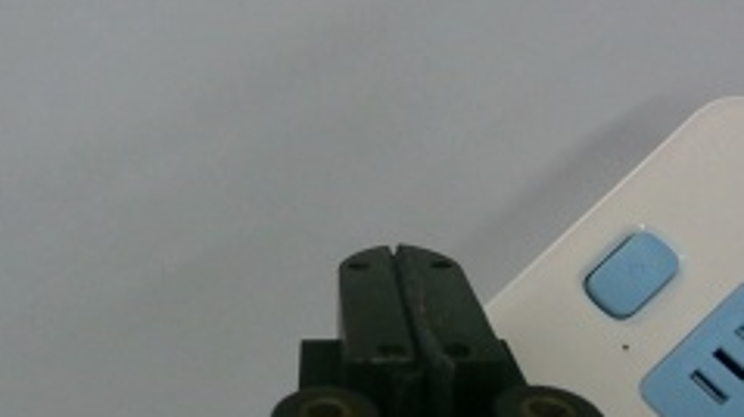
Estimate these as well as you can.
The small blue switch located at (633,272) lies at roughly 13.7 centimeters from the camera.
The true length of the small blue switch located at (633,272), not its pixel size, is 1.9 centimeters.
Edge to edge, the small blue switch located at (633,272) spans 1.2 centimeters.
